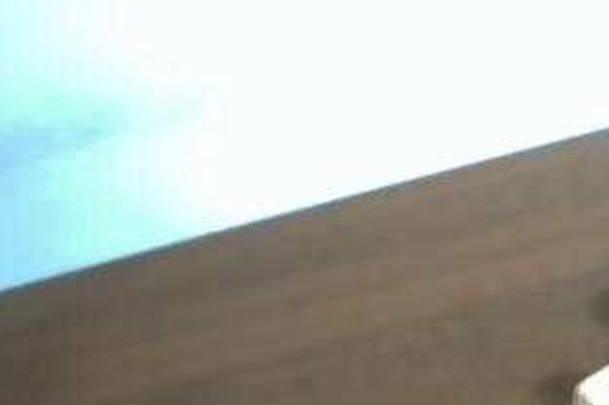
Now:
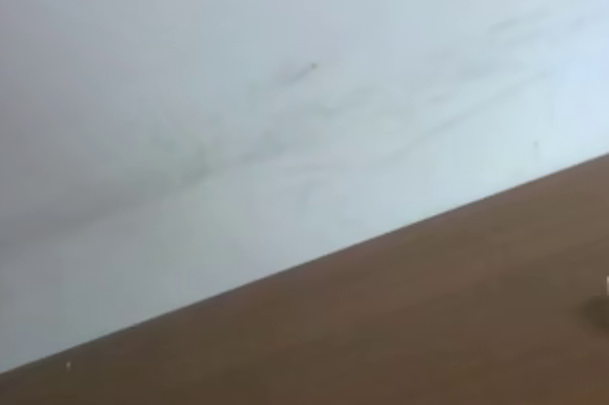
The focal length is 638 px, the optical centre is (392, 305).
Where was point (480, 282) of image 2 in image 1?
[432, 319]
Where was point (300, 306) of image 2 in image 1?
[224, 305]
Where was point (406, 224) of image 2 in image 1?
[341, 196]
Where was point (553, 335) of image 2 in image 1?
out of view
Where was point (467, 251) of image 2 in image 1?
[414, 262]
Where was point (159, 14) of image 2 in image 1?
out of view
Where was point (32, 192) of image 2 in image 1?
out of view
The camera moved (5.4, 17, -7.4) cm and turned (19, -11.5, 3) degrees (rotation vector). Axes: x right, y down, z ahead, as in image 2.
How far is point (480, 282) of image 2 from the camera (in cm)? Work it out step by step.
Match in image 1: (432, 319)
Lens distortion: small
Without the rotation = (432, 319) rotated by (-19, 11.5, -3) degrees = (579, 540)
Parallax in y = 540 - 282 = 258 px
Pixels from centre = 540 - 305 = 235 px
Depth = (focal length * move down - pixels from centre * move ahead) / parallax = (638 * 17 - 235 * (-7.4)) / 258 = (10846 - (-1739)) / 258 = 12585 / 258 = 48.8 cm
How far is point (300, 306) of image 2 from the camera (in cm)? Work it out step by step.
Match in image 1: (224, 305)
Lens distortion: small
Without the rotation = (224, 305) rotated by (-19, 11.5, -3) degrees = (357, 528)
Parallax in y = 528 - 306 = 222 px
Pixels from centre = 528 - 305 = 223 px
Depth = (focal length * move down - pixels from centre * move ahead) / parallax = (638 * 17 - 223 * (-7.4)) / 222 = (10846 - (-1650.2)) / 222 = 12496.2 / 222 = 56.3 cm
